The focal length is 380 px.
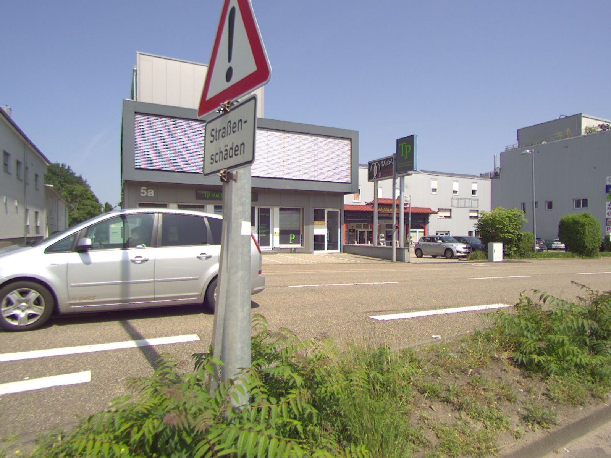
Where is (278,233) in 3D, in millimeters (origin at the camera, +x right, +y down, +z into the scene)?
(-468, 63, 6372)

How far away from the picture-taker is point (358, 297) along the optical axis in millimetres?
7396

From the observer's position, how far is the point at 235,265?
19.2ft

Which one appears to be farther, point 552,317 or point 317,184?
point 317,184

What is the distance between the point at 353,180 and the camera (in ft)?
77.2

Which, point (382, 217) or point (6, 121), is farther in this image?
point (382, 217)

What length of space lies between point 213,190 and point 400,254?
1056 cm

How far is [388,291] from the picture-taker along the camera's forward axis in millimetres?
8481

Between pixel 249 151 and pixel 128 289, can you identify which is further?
pixel 128 289

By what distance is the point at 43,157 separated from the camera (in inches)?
1416

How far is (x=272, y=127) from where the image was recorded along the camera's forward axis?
165 centimetres

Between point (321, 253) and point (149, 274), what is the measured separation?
16519 millimetres

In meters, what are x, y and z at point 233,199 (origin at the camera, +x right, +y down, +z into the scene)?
(-4.13, -1.65, 21.27)

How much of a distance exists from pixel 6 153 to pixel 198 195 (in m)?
15.0

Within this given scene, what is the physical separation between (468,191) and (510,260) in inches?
1267

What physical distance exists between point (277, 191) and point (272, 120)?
0.33 metres

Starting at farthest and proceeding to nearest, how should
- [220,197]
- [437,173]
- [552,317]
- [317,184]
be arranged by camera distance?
1. [437,173]
2. [317,184]
3. [220,197]
4. [552,317]

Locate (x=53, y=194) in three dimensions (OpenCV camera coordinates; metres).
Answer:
(-30.12, -3.97, 43.57)

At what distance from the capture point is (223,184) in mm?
21001

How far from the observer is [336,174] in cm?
2306

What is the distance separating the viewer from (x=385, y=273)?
12.4 metres

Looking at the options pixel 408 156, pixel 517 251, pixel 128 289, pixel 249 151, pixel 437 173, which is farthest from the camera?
pixel 437 173

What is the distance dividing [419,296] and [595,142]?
189 ft
